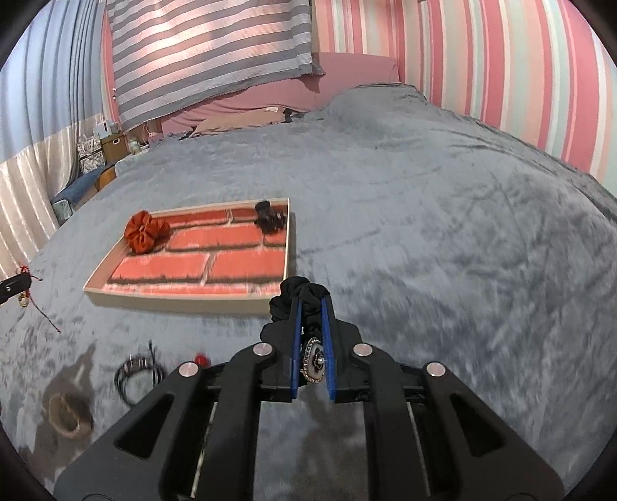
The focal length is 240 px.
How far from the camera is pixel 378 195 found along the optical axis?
1.579 feet

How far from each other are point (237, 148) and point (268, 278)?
2.598ft

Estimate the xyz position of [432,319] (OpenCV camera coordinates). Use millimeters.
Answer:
(141, 84, 235)

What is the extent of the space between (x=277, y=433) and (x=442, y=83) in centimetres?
171.8

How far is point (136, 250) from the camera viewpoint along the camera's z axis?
14.15 inches

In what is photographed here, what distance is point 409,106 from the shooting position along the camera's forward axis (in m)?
1.13

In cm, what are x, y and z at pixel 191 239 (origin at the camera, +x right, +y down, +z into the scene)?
(-21.1, -1.0, 39.4)

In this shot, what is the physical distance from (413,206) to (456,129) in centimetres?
42.8

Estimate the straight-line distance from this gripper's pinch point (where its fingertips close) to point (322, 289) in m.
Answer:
0.02

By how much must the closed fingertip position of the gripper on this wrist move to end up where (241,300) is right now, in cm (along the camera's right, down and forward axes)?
(-7.3, 2.2, 11.4)

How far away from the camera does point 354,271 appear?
1.013ft

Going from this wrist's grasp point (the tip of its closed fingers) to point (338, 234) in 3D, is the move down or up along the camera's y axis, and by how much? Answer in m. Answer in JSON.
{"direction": "up", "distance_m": 0.053}

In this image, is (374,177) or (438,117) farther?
(438,117)

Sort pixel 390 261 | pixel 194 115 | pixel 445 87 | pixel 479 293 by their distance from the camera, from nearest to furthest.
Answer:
pixel 479 293
pixel 390 261
pixel 445 87
pixel 194 115

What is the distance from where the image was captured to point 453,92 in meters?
1.00

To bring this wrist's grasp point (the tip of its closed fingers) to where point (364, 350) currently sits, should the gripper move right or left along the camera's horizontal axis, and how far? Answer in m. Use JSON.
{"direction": "right", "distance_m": 0.018}

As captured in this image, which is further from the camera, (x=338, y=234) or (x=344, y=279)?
(x=338, y=234)

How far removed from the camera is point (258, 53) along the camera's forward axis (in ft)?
4.31

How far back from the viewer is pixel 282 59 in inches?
53.85

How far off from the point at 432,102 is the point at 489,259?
1499 millimetres

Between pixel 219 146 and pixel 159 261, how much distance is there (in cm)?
83.4

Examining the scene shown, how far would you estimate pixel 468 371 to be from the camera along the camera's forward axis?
0.18 metres

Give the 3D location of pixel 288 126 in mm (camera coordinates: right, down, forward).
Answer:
(-115, -687, 1255)

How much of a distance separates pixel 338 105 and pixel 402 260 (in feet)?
4.54

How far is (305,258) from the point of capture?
344mm

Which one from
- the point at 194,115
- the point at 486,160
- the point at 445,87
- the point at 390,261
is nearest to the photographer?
the point at 390,261

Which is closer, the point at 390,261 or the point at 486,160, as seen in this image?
the point at 390,261
